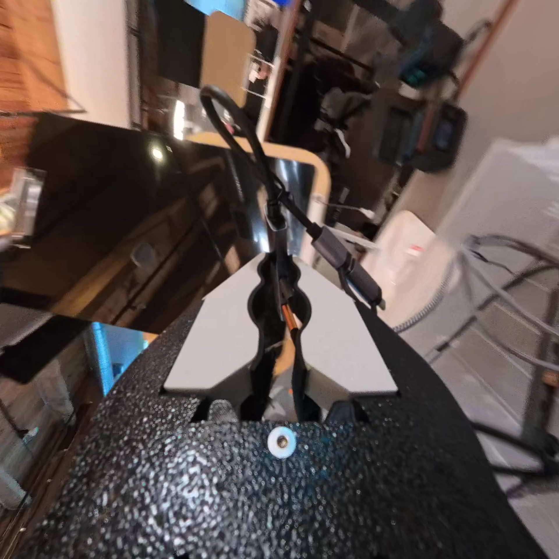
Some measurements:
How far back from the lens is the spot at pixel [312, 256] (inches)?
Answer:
~13.0 inches
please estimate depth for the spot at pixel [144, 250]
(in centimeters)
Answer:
~37.0 centimeters
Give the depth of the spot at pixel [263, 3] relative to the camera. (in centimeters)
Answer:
~178.3 centimeters
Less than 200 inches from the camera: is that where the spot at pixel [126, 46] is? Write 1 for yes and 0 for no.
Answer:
1
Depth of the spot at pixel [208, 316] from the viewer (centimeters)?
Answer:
~8.7 centimeters
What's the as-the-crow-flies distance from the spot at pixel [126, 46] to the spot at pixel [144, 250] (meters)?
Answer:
~3.786 meters
